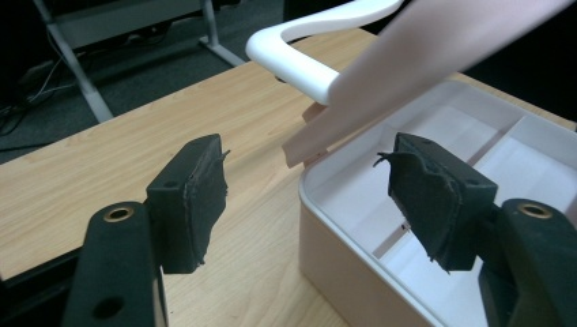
The spot at [485, 252] further away than the spot at [312, 232]?
A) Yes B) No
B)

The spot at [438, 256] further away than the spot at [236, 106]?
A) No B) Yes
A)

The spot at [215, 53] further away than the spot at [61, 44]?
A) Yes B) No
A)

How far does the camera sit from the spot at [260, 19]?
A) 419.8cm B) 808.6cm C) 217.9cm
C)

How much is the distance from the spot at [485, 252] to the spot at [260, 19]?
A) 378.5cm B) 954.0cm C) 600.9cm D) 238.4cm
D)

How far does the spot at [438, 256] sit from the spot at [312, 232]?
A) 31.2cm B) 20.8cm C) 13.9cm D) 46.8cm
C)

